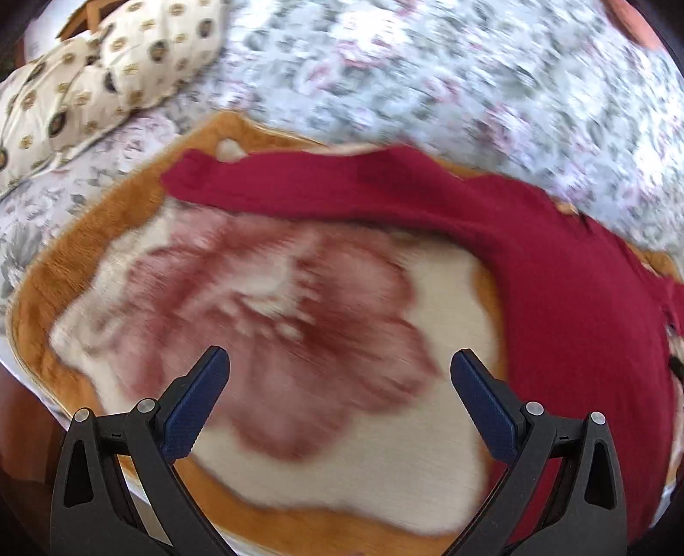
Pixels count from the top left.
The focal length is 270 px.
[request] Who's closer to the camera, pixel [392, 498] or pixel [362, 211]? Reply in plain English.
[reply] Looks like pixel [392, 498].
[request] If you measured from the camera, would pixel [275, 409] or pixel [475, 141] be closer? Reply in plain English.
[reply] Pixel [275, 409], it seems.
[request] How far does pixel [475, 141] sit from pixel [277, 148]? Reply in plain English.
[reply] My estimate is 304 millimetres.
